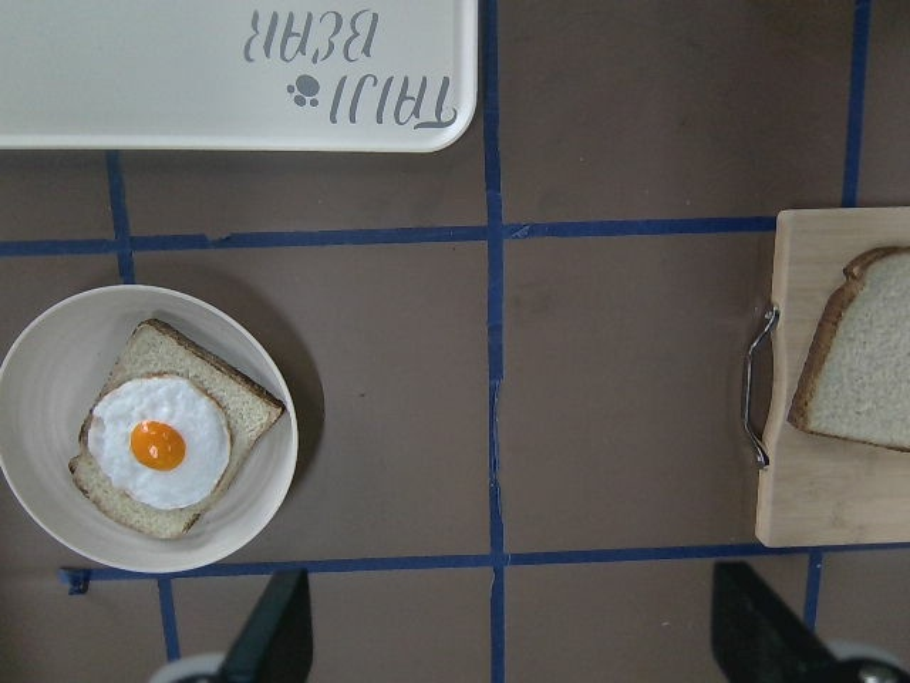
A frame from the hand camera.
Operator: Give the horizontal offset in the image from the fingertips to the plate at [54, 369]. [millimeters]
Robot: 281 mm left
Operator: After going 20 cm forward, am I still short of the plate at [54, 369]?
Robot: yes
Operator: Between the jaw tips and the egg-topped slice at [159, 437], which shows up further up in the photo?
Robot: the egg-topped slice at [159, 437]
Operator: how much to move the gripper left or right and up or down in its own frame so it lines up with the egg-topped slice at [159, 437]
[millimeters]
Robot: 205 mm left; 33 mm down
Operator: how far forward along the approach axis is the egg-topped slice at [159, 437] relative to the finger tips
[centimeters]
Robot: 26.3 cm
